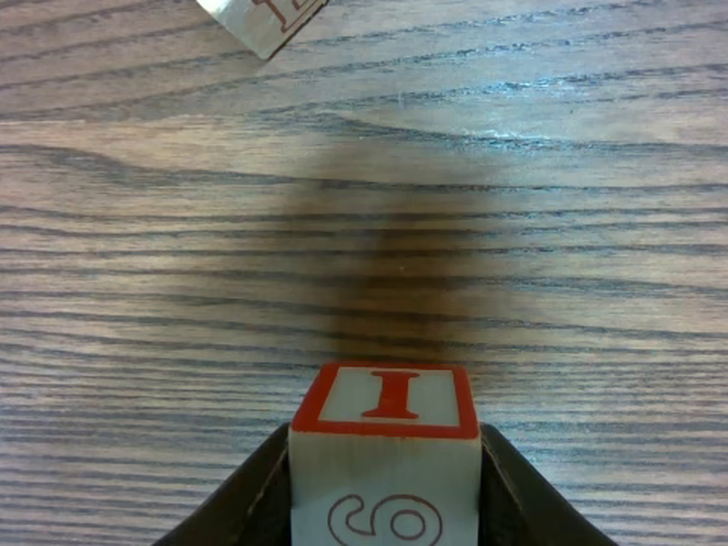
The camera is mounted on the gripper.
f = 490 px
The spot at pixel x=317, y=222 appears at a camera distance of 4.6 in.
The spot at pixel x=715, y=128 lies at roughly 4.0 in from the camera.
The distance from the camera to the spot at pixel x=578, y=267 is 4.3 in.
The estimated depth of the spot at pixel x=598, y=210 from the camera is 4.2 in.
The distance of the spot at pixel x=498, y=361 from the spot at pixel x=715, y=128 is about 2.7 in.
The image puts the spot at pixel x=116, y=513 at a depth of 5.2 in.
